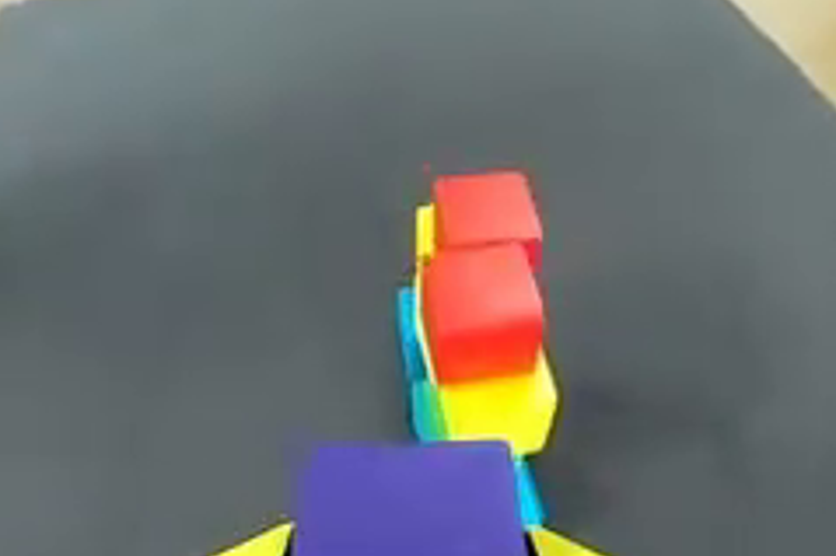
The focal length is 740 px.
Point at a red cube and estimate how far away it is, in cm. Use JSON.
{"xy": [480, 295], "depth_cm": 20.9}
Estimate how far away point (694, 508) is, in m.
0.282
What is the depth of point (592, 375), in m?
0.329
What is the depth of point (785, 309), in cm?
35.5
